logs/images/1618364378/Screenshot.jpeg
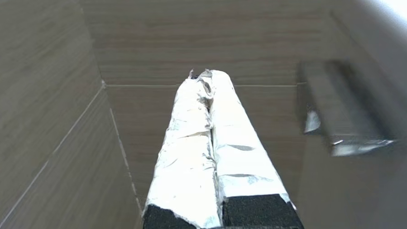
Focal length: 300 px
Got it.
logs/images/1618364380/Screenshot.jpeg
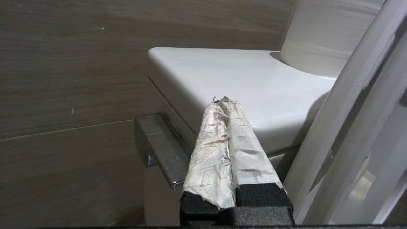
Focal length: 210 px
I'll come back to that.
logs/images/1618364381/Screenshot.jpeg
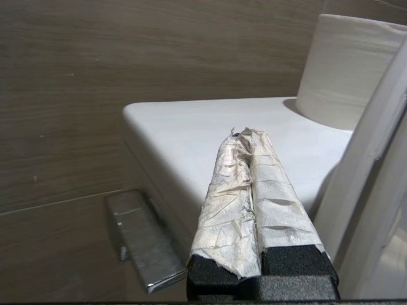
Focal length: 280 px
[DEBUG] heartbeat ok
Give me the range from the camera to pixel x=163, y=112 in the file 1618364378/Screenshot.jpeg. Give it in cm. 47.3
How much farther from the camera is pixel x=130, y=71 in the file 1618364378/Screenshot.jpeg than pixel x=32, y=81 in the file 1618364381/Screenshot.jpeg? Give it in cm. 11.7
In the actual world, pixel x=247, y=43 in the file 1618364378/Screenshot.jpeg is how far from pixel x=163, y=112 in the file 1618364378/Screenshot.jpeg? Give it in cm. 17.5
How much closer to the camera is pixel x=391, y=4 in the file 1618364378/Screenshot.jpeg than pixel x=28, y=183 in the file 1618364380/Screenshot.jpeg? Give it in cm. 21.3
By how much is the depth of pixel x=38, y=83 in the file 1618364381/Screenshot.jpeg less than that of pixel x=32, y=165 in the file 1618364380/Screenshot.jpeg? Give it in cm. 5.1
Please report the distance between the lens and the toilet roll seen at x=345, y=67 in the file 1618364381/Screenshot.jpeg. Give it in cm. 27.0
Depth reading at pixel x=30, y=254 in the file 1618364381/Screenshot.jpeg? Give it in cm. 41.9
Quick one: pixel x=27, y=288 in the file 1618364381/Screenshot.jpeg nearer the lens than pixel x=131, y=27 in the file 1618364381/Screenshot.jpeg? no
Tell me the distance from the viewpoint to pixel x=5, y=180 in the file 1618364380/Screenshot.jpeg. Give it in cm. 34.7
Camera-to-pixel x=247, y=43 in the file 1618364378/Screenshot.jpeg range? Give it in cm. 39.3
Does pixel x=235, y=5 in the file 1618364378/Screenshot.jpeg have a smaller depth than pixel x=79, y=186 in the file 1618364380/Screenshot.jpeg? yes
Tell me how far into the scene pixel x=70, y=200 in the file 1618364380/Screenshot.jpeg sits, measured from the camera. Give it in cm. 45.6
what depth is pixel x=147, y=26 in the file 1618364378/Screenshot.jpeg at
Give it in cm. 37.4
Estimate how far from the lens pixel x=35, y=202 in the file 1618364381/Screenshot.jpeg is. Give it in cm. 38.0
